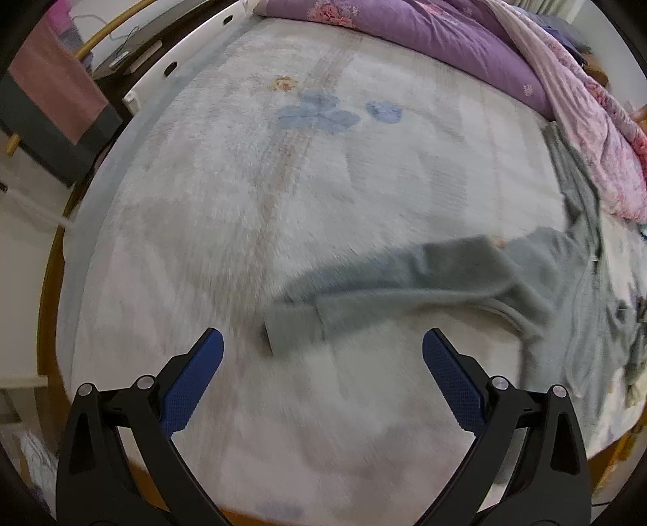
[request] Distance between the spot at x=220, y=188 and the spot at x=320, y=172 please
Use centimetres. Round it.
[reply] 12 centimetres
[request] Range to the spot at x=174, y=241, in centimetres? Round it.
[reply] 26 centimetres
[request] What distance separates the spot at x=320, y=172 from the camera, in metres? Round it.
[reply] 0.29 metres
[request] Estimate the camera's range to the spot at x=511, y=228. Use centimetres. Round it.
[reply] 29 centimetres
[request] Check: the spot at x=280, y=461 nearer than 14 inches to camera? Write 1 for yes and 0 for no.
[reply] 1
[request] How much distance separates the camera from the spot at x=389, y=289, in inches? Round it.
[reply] 10 inches
